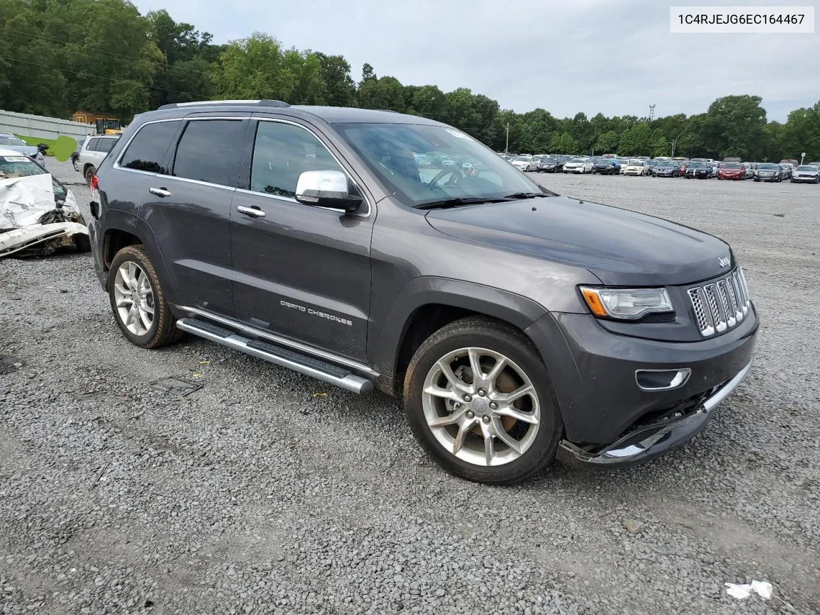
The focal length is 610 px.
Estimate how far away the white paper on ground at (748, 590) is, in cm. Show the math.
Edges: (725, 589), (773, 589)
Physical size ≈ 19.1 cm
Size in the image = 773 − 725 = 48 px
Depth = focal length × physical size / size in the image = 610 × 19.1 / 48 = 242.7 cm
